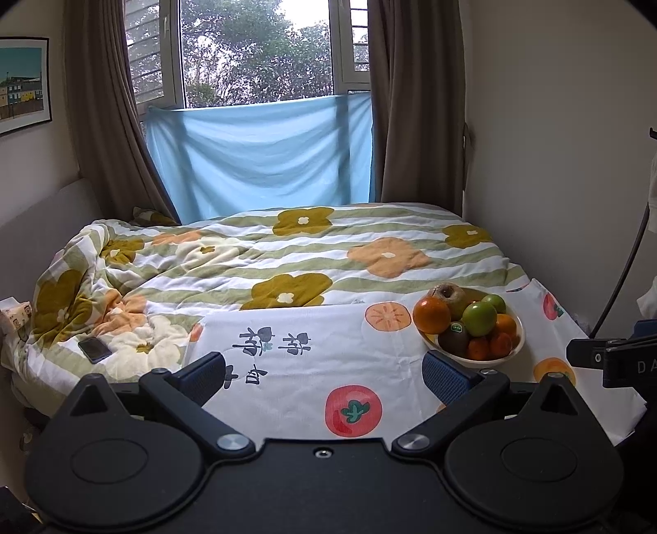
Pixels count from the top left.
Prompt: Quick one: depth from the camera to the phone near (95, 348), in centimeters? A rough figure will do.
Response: 74 centimeters

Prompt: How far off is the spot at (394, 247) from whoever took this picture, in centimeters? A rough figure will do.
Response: 115 centimeters

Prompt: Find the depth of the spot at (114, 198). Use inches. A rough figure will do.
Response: 59 inches

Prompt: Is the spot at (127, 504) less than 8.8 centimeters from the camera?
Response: yes

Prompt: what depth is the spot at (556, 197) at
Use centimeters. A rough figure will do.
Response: 88 centimeters

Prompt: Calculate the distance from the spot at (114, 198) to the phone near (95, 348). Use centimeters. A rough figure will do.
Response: 118 centimeters

